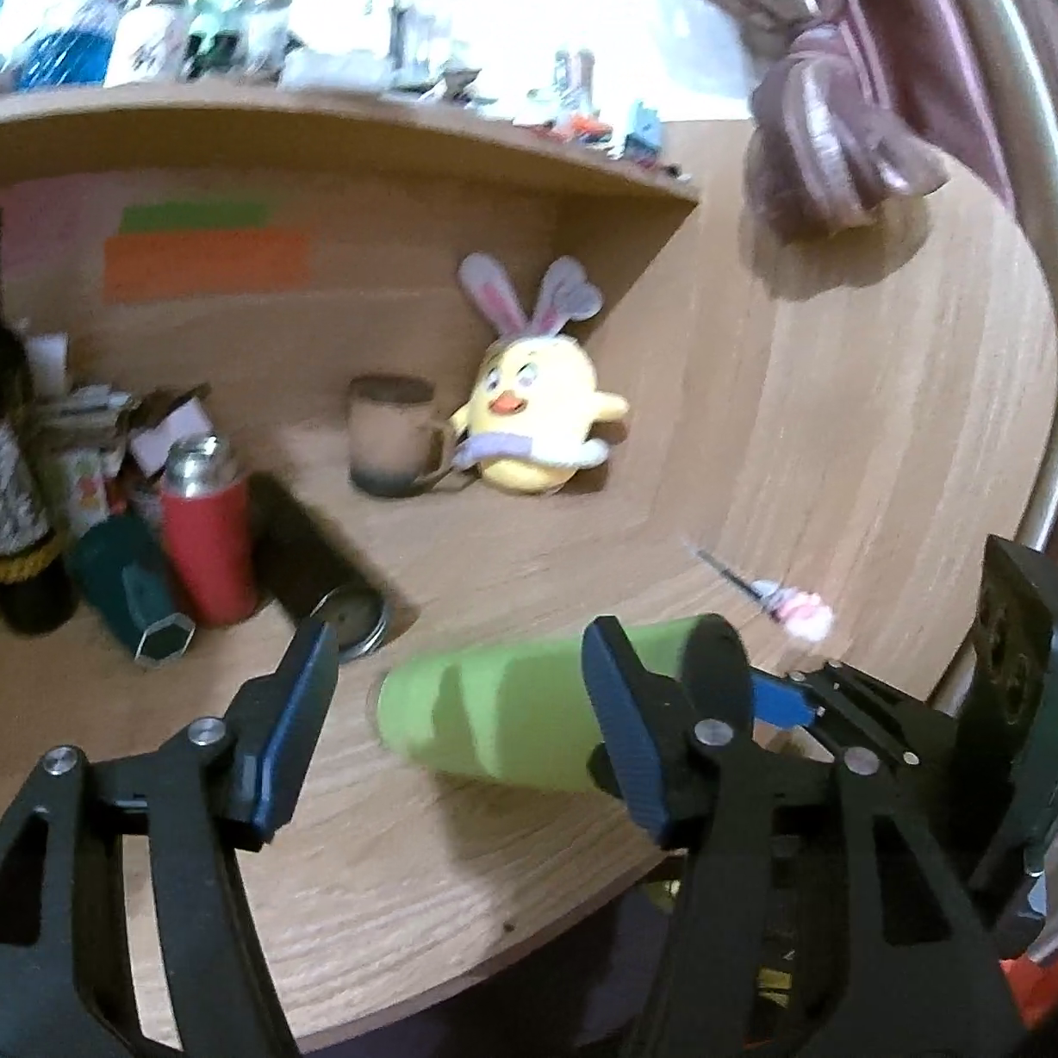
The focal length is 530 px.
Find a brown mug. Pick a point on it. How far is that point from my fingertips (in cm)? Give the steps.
Where the fingertips would meet: pixel (460, 635), depth ~ 13.1 cm
Brown mug: pixel (392, 421), depth ~ 51.8 cm
Ahead = object depth - fingertip depth = 51.8 - 13.1 = 38.7 cm
Right of the fingertips ~ -6.8 cm
Down from the fingertips ~ -10.9 cm
Distance = sqrt(ahead**2 + right**2 + down**2) = sqrt(38.7**2 + (-6.8)**2 + (-10.9)**2) = 40.8 cm
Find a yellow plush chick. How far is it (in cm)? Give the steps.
Position in the image: (536, 402)
Edges: (501, 488), (579, 346)
Apparent size = sqrt((579 - 501)**2 + (488 - 346)**2) = 162 px
Real size ~ 18.1 cm
Distance = focal length * real size / apparent size = 530 * 18.1 / 162 = 59.2 cm
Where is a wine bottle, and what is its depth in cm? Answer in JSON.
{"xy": [9, 492], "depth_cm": 24.9}
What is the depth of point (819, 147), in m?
0.244
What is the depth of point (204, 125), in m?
0.252
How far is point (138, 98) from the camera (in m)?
0.187
